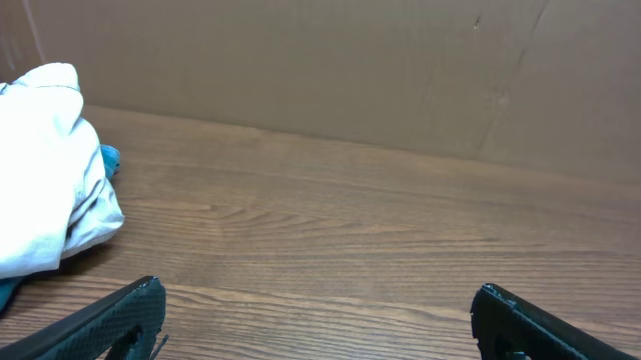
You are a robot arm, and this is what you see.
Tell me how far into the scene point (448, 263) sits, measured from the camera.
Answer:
0.371 meters
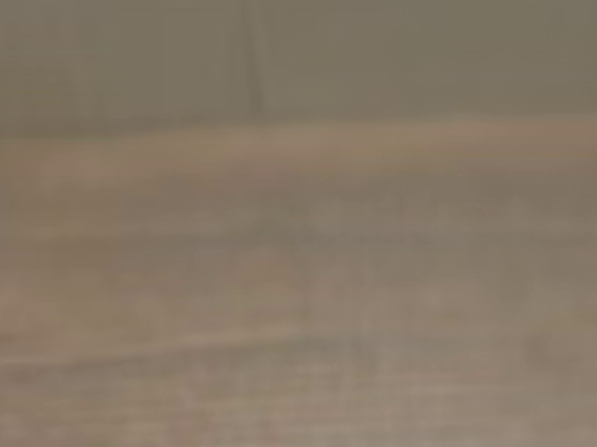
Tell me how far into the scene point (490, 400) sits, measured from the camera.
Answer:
0.375 meters
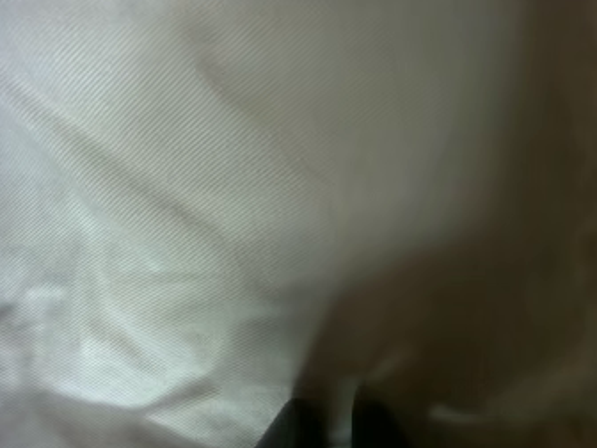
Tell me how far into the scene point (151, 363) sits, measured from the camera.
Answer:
0.095 meters
